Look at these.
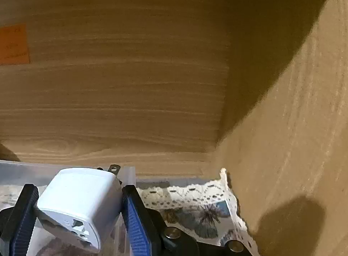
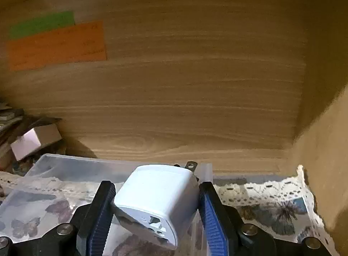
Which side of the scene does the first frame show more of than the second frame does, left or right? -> right
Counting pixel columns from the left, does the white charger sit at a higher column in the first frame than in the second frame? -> no
